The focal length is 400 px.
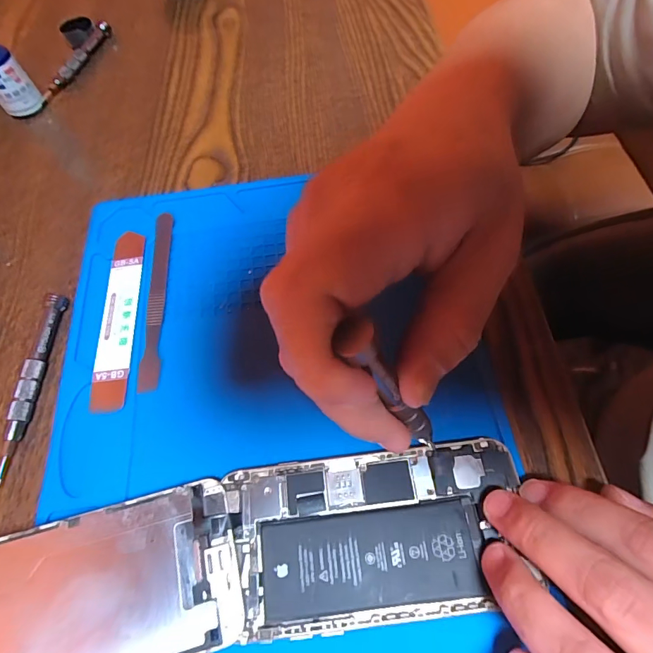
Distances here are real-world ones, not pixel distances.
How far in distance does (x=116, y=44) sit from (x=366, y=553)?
464mm

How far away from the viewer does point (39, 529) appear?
0.576ft

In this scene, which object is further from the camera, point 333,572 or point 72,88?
point 72,88

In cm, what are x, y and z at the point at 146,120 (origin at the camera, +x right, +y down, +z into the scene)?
(-14.2, -16.3, 31.5)

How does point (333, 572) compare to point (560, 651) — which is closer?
point (560, 651)

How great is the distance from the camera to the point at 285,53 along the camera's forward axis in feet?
1.127

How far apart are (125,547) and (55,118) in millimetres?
336

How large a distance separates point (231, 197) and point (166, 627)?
0.775 ft

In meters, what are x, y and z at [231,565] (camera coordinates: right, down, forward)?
(-0.040, 0.101, 0.168)

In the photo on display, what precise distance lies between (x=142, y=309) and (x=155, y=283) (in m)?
0.019

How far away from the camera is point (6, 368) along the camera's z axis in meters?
0.228

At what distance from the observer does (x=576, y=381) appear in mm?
425

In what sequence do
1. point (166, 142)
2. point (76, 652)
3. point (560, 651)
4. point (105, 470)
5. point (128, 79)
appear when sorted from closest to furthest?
point (560, 651), point (76, 652), point (105, 470), point (166, 142), point (128, 79)

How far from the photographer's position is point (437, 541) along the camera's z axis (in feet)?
0.564

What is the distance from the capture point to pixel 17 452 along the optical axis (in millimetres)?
207

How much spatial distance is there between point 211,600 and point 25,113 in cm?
38.2

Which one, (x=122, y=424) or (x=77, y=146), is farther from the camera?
(x=77, y=146)

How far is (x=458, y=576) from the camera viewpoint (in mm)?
167

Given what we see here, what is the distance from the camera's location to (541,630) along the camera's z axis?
0.129 metres

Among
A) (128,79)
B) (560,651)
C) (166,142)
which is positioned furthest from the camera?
(128,79)

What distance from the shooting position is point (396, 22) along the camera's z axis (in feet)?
1.154

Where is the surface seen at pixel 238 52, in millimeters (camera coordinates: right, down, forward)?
(-77, -239, 348)

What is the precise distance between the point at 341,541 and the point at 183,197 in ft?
0.764
